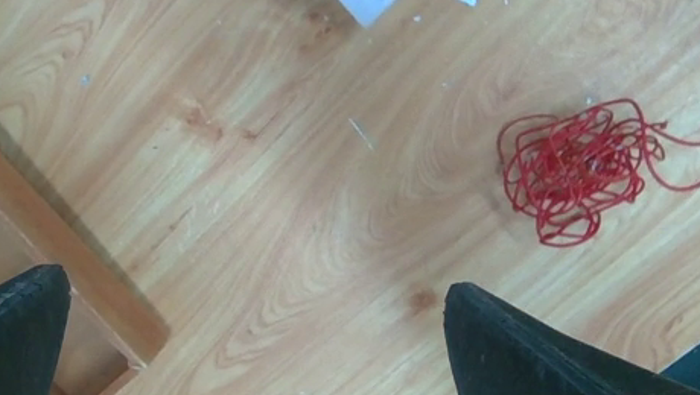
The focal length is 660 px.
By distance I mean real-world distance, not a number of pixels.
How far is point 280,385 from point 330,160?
145mm

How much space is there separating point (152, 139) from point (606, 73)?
261 mm

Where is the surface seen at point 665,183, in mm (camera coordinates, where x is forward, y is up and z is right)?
(379, 8, 167)

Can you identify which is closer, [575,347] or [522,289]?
[575,347]

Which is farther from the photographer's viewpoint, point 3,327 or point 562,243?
point 562,243

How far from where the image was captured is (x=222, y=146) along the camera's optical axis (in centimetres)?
39.5

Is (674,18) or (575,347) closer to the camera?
(575,347)

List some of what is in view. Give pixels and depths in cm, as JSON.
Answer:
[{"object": "worktop", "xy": [283, 184], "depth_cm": 39.5}]

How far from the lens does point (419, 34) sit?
379 millimetres

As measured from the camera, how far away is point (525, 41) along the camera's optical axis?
376 mm

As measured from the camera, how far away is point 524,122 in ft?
1.25

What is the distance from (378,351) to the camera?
40.2 centimetres

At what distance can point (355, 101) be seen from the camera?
15.19 inches

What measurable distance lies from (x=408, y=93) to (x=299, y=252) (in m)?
0.11

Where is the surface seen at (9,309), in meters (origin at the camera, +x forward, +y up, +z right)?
(0.109, -0.020, -0.060)

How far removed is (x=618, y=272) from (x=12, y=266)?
365 mm

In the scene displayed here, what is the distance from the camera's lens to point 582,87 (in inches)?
14.81

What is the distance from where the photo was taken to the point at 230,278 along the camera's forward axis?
15.89 inches
